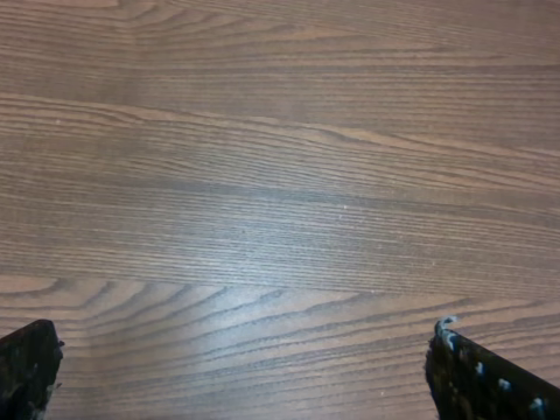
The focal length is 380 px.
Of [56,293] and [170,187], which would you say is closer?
[56,293]

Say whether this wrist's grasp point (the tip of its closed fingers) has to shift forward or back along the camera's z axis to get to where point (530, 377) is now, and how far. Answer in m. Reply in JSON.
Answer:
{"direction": "back", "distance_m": 0.023}

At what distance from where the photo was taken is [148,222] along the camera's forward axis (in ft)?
1.042

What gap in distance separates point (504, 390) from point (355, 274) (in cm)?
27.8

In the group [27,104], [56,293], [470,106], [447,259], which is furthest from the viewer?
[470,106]

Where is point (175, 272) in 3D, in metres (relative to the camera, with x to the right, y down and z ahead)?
(-0.088, 0.052, 0.311)

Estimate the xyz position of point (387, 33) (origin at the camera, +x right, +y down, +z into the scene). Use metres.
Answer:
(0.122, -0.201, 0.440)

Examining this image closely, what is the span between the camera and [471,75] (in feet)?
1.474

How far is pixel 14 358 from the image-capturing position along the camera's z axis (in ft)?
0.239

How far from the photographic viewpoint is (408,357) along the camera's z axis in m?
0.338

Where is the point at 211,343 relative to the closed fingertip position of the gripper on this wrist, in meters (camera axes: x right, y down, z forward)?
(-0.047, 0.074, 0.208)

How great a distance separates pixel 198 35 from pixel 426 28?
0.872 ft

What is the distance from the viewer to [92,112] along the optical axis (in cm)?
33.4

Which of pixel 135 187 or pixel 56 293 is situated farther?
pixel 135 187

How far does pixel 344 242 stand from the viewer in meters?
0.355

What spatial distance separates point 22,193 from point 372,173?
1.043 feet

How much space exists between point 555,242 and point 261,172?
310mm

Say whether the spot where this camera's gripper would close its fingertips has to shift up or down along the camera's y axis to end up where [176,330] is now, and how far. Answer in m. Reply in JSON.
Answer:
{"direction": "down", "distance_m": 0.063}

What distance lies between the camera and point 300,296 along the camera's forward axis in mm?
330

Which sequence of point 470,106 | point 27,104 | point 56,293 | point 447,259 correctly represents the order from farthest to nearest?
point 470,106 → point 447,259 → point 27,104 → point 56,293

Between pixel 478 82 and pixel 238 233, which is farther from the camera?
pixel 478 82

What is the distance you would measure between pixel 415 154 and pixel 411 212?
0.064 metres

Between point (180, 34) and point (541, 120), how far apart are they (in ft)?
1.351

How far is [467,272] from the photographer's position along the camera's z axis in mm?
374

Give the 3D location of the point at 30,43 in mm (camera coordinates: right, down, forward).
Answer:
(-237, -158, 339)

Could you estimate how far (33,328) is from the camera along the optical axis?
0.266 ft

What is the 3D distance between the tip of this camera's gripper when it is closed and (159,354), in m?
0.229
